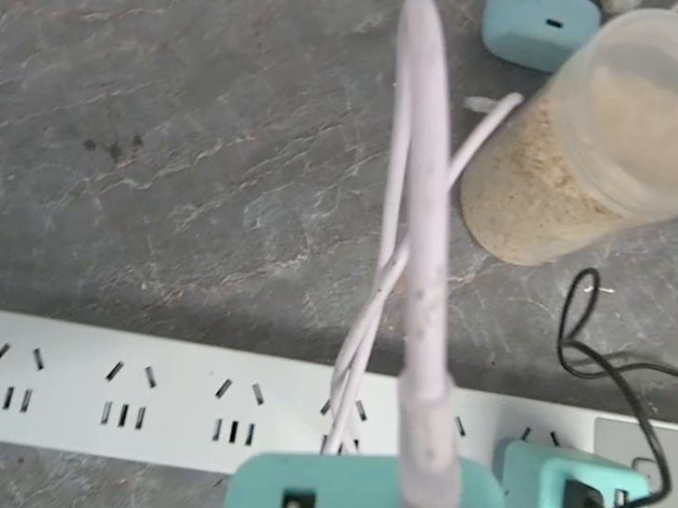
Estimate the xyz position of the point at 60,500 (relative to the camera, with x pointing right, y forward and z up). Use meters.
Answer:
(-0.113, 0.270, -0.092)

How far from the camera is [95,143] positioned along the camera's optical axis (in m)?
0.29

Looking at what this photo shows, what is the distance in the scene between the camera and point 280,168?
0.992 feet

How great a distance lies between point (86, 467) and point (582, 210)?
0.723 ft

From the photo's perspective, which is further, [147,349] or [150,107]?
[150,107]

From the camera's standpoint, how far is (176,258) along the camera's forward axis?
289mm

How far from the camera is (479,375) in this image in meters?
0.30

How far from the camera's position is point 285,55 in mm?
311

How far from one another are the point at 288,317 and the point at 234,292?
0.089 feet

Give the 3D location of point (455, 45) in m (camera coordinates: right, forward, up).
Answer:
(0.063, 0.325, 0.106)

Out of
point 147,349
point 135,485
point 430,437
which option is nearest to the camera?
point 430,437

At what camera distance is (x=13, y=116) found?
0.29m

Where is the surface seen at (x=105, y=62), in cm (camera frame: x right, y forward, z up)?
(-11.3, 29.8, 8.8)

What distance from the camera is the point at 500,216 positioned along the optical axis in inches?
10.68

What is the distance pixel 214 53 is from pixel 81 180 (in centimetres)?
8.5

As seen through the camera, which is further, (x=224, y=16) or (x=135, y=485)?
(x=224, y=16)

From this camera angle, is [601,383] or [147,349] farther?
[601,383]

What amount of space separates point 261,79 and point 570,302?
7.36 inches

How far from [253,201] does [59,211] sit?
8.6cm

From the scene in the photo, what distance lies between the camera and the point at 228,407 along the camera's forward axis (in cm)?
25.3

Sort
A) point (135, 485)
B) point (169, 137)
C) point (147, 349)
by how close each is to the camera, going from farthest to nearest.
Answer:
1. point (169, 137)
2. point (135, 485)
3. point (147, 349)

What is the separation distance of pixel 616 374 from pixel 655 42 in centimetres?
16.0

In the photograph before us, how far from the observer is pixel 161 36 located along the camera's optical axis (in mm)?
304
